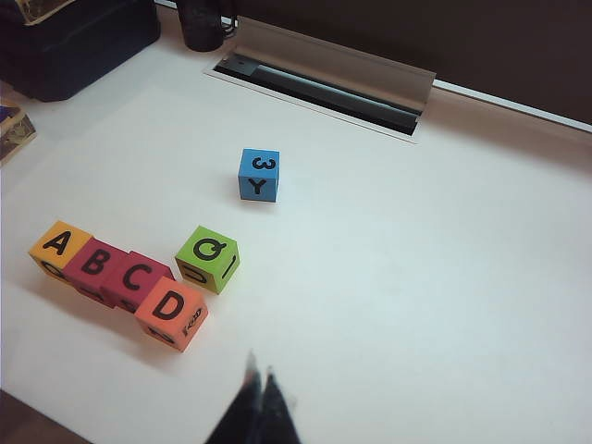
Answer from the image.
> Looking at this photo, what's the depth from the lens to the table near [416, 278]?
around 52.6 cm
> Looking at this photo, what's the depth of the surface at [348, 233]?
around 56.2 cm
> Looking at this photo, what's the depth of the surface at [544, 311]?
around 50.8 cm
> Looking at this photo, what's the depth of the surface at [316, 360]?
around 46.2 cm
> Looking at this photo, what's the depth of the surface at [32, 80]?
around 65.7 cm
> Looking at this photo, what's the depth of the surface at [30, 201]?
around 57.4 cm
